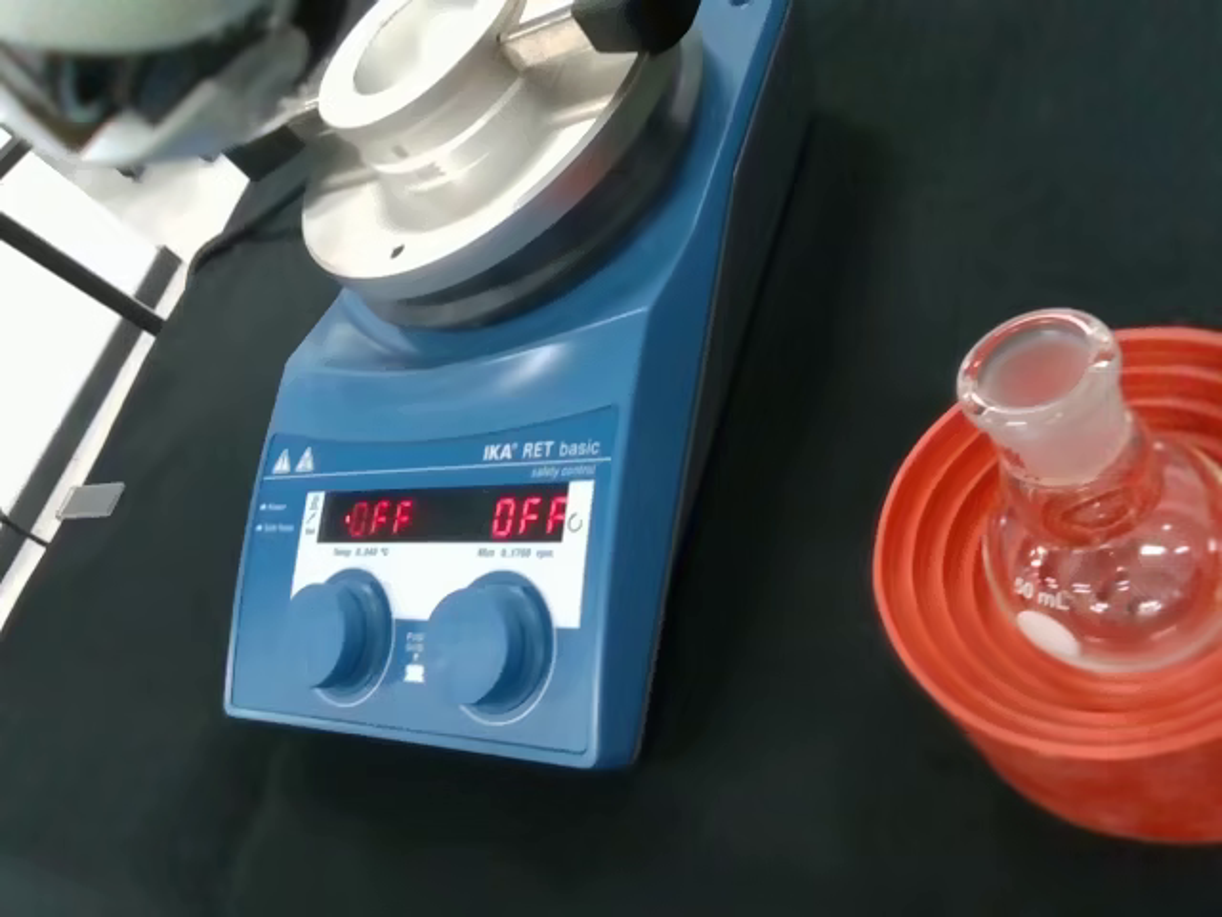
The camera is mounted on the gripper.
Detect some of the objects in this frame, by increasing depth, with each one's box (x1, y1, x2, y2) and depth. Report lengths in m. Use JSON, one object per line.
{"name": "orange flask stand", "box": [873, 329, 1222, 842], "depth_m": 0.205}
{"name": "clear glass flask", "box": [959, 309, 1222, 672], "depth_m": 0.218}
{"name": "blue hotplate stirrer", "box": [225, 0, 806, 768], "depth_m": 0.339}

